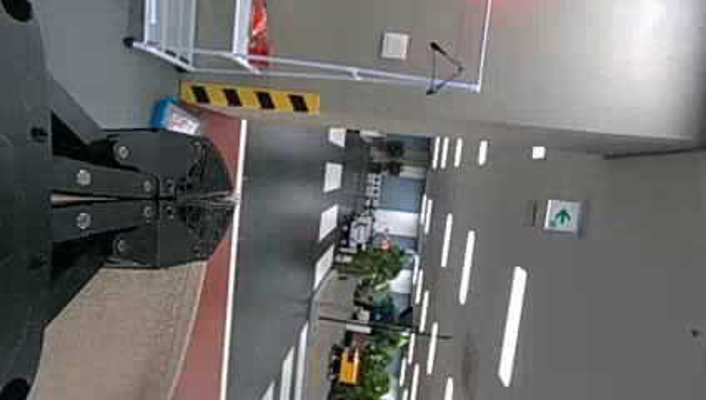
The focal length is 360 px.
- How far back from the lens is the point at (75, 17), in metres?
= 1.346
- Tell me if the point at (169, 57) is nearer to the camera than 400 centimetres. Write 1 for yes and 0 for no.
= 1
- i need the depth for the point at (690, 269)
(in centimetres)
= 171.7
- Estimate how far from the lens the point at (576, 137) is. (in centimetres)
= 192.3
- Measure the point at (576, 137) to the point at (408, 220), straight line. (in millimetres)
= 13554
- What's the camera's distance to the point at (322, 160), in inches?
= 242.5
